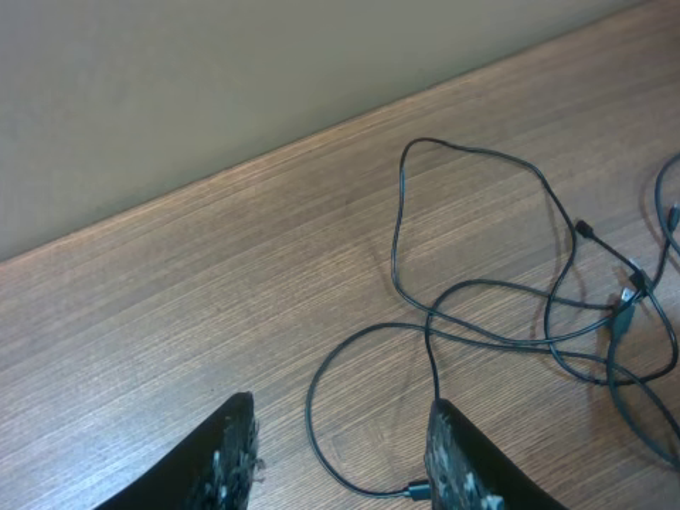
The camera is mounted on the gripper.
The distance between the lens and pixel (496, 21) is 479 mm.
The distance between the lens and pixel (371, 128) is 488 mm.
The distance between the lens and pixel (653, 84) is 485 mm.
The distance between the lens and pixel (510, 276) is 402 mm.
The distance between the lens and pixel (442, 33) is 456 mm.
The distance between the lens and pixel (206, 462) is 65 mm.
